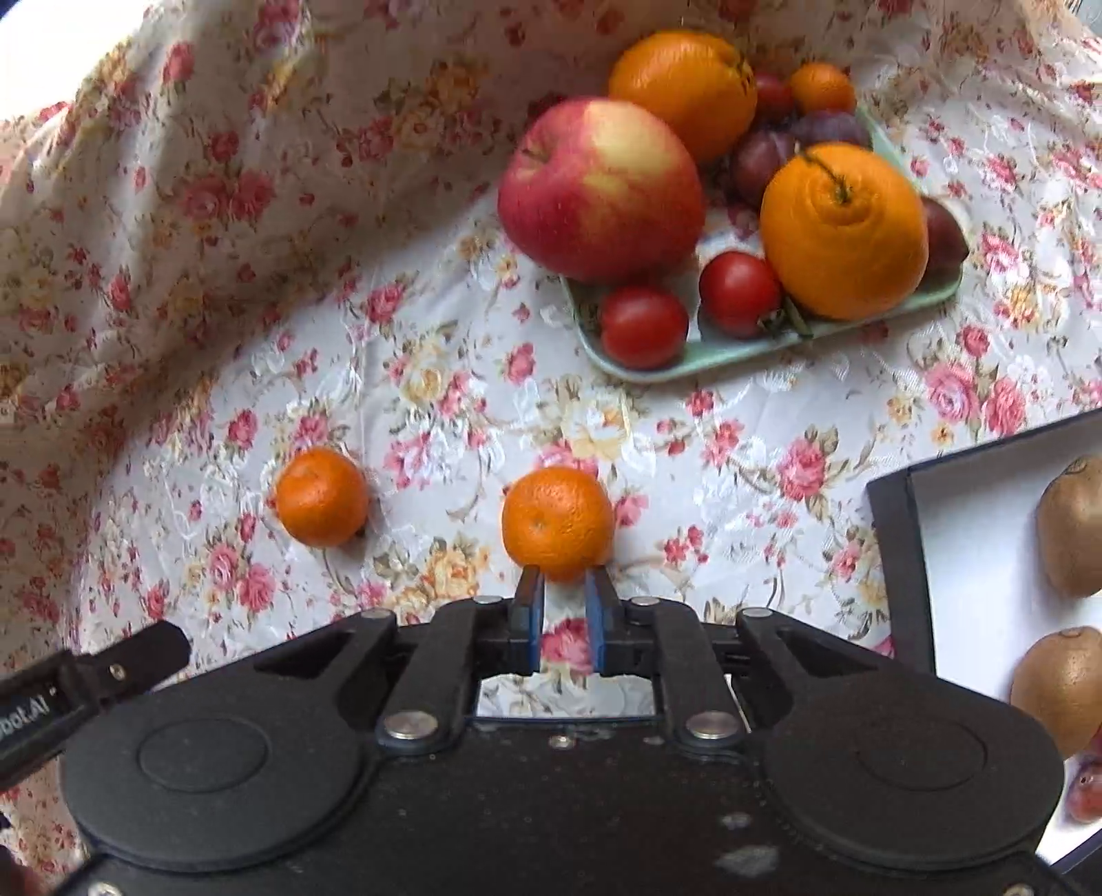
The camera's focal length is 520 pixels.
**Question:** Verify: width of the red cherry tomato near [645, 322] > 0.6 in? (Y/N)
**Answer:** Y

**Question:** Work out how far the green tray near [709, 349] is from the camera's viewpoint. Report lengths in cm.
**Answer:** I'd estimate 19.5 cm.

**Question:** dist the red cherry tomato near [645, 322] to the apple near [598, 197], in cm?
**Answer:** Somewhere around 5.0 cm.

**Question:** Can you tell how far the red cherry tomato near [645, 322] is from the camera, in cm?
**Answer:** About 18.1 cm.

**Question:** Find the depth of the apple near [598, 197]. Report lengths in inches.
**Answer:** The depth is 5.9 in.

